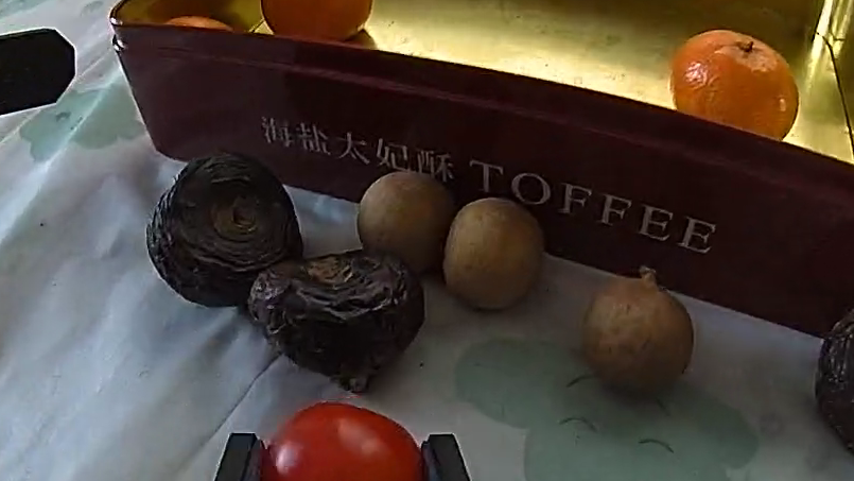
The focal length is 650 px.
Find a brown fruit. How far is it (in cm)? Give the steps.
Position in the image: (494, 243)
Edge pixels: (482, 309), (504, 199)
Size in pixels = √((504 - 482)² + (309 - 199)²) = 112 px
Real size ≈ 2.6 cm
Distance = focal length · real size / size in pixels = 650 · 2.6 / 112 = 15.1 cm
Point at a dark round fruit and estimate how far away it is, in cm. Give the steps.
Position in the image: (224, 220)
Edge pixels: (163, 278), (277, 180)
Size in pixels = √((277 - 163)² + (278 - 180)²) = 150 px
Real size ≈ 3.7 cm
Distance = focal length · real size / size in pixels = 650 · 3.7 / 150 = 16.0 cm
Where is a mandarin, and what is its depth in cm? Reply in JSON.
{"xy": [725, 75], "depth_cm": 15.9}
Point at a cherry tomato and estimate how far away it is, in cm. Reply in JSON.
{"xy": [342, 474], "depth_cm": 10.4}
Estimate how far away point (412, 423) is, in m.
0.138
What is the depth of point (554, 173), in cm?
14.3
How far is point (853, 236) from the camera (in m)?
0.110
